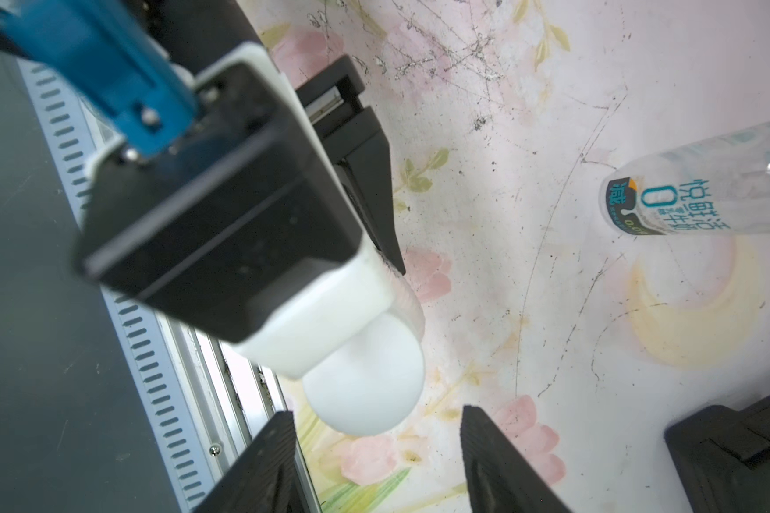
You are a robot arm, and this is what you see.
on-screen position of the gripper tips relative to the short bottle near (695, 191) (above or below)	below
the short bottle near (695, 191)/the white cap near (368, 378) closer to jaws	the white cap
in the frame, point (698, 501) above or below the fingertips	below
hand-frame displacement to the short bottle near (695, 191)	right 23.0 cm, up 3.2 cm, forward 14.9 cm
